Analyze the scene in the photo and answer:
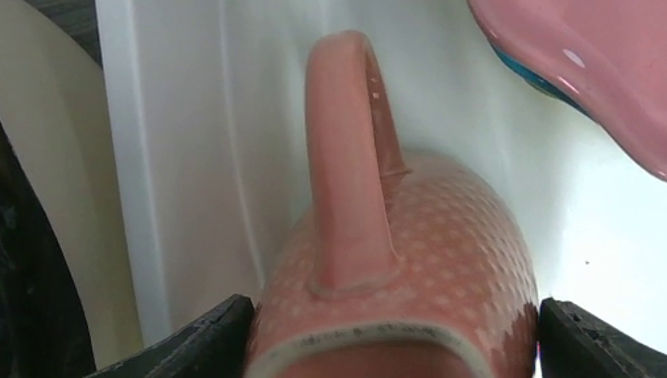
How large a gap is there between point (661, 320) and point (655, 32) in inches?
4.46

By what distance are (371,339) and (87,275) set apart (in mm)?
80

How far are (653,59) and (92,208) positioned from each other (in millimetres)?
142

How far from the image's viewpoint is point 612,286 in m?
0.192

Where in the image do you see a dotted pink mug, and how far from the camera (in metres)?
(411,225), 0.118 metres

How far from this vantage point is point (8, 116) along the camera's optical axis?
138 mm

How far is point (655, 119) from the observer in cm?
13.0

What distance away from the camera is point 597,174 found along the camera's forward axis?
0.188 metres

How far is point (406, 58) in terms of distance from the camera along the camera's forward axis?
19.7 cm

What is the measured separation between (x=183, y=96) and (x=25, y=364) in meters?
0.071

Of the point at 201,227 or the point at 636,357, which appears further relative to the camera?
the point at 201,227

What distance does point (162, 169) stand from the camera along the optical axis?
14.4 cm

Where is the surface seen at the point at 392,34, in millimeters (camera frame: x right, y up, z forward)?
(21, 52, 197)

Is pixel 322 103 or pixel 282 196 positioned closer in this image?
pixel 322 103

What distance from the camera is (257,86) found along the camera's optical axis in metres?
0.185

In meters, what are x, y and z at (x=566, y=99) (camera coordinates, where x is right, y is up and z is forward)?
(0.056, 0.022, 0.134)

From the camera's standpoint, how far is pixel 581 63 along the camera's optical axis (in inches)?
5.08

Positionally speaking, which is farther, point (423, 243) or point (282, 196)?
point (282, 196)
